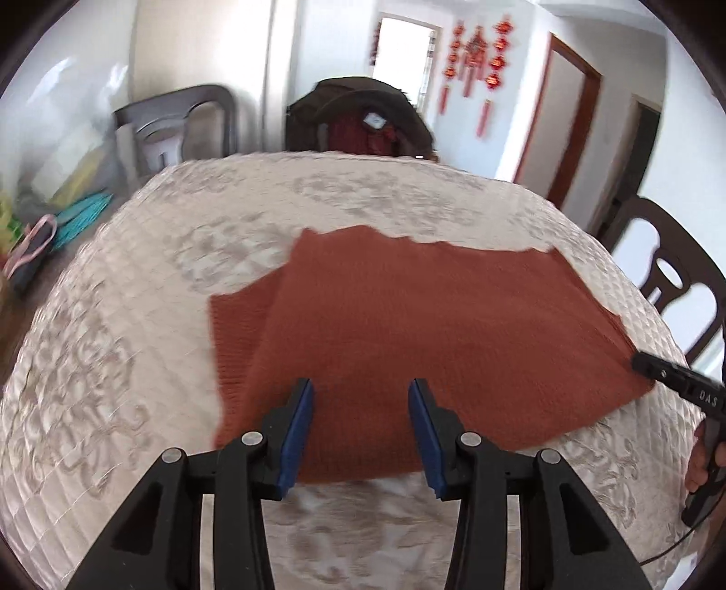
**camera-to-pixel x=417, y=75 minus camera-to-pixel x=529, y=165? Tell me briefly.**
Around 20 in deeper.

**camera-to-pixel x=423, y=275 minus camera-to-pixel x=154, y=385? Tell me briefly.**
Around 3 in deeper.

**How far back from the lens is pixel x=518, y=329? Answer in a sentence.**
It's about 7 in away.

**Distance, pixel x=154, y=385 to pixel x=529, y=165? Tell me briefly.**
About 113 in, straight-line.

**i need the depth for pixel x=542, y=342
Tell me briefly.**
7 in from the camera.

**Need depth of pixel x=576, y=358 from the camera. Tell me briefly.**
Looks like 7 in.

